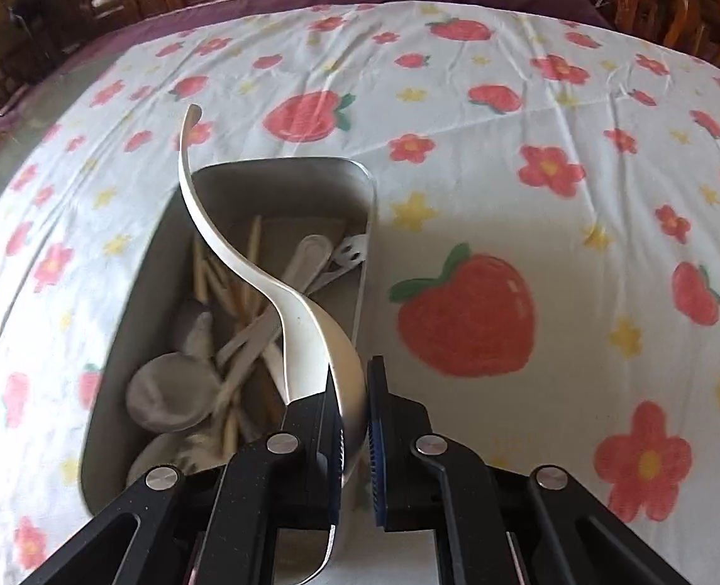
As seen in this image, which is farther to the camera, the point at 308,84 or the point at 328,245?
the point at 308,84

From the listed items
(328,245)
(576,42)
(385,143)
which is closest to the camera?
(328,245)

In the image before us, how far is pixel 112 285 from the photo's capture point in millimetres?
249

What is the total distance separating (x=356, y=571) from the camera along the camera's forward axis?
0.491 feet

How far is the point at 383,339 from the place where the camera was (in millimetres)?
208

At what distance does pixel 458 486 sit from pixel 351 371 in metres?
0.05

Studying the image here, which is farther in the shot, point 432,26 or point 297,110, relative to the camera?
point 432,26

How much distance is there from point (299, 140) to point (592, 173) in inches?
9.37

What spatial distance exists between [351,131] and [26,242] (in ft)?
1.17

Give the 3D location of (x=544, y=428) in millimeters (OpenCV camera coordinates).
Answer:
(93, 70, 173)

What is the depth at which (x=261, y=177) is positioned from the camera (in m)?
0.22

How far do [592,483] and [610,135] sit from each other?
11.14 inches

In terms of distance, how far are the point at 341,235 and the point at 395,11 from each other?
0.41 m

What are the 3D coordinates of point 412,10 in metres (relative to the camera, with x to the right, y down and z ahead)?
(0.075, -0.389, 0.429)

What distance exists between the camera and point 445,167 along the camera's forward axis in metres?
0.27

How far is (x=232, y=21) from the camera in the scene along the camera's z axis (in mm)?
494

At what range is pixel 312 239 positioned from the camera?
0.729ft

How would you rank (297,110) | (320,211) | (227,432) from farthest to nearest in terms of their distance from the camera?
(297,110) > (320,211) > (227,432)

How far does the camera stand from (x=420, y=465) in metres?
0.08

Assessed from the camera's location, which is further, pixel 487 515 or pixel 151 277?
pixel 151 277

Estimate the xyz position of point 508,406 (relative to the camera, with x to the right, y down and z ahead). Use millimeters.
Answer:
(75, 58, 182)

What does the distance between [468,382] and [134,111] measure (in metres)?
0.47

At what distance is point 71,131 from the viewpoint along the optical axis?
1.313ft
